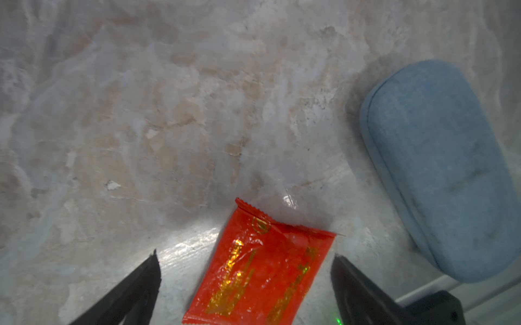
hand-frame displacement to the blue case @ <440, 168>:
Right 124 millimeters, up 33 millimeters, forward 39 millimeters
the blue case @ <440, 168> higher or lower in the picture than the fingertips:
Higher
